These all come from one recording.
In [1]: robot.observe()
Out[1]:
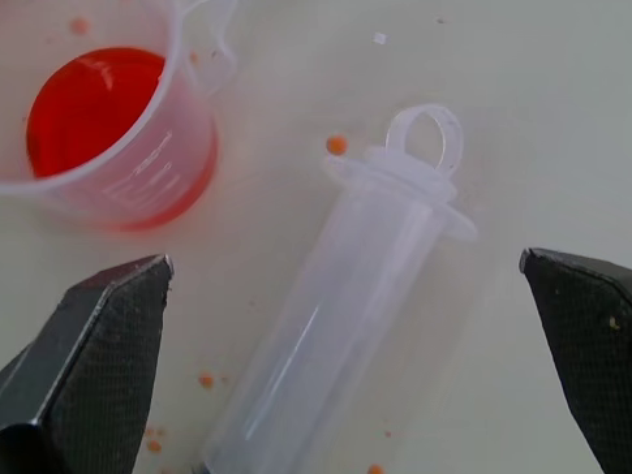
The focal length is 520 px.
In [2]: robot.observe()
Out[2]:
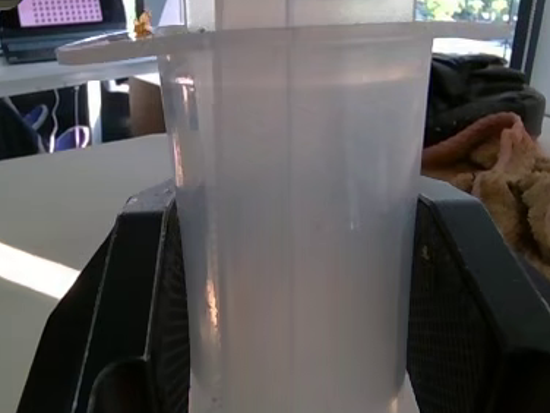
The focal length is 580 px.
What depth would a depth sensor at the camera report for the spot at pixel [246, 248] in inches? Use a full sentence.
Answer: The spot at pixel [246, 248] appears at a camera distance of 3.1 inches.
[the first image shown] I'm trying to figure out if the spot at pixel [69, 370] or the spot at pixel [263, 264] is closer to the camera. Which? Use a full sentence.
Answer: Looking at the spot at pixel [69, 370] and the spot at pixel [263, 264], the camera sits closer to the spot at pixel [69, 370].
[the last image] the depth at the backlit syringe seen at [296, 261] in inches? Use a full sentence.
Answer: Looking through the camera, the backlit syringe seen at [296, 261] is about 3.1 inches away.
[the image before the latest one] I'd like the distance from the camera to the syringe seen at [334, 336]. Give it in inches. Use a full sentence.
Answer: The range from the camera to the syringe seen at [334, 336] is 7.4 inches.
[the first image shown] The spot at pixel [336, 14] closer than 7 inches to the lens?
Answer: No
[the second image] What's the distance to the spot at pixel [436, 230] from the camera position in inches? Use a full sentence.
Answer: The camera is separated from the spot at pixel [436, 230] by 3.1 inches.
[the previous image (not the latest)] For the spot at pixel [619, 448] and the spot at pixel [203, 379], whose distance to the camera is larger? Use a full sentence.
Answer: Of the pair the spot at pixel [619, 448] and the spot at pixel [203, 379], the one farther out is the spot at pixel [203, 379].
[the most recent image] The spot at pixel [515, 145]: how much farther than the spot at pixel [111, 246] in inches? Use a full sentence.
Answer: Compared with the spot at pixel [111, 246], the spot at pixel [515, 145] is farther from the lens by 16.9 inches.
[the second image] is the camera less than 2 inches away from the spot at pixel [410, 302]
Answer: No
